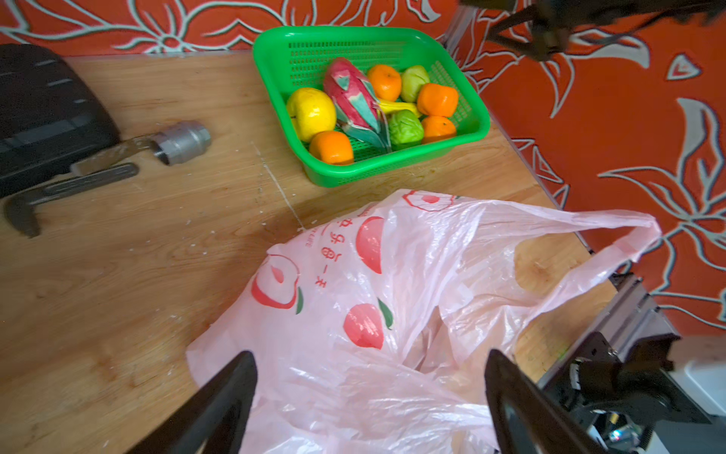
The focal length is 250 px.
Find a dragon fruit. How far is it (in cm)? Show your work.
Position in the image: (346, 84)
Edge pixels: (337, 116), (377, 99)
Apparent span = sqrt((377 - 337)**2 + (116 - 99)**2) = 43 px
True span ~ 7.3 cm
Depth = focal length * true span / apparent span = 250 * 7.3 / 43 = 42.4 cm
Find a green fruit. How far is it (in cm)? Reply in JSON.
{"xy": [414, 78], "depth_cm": 51.1}
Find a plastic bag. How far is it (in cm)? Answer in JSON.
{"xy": [338, 322], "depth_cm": 26.0}
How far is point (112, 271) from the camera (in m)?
0.294
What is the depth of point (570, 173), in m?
0.611
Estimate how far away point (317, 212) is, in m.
0.400
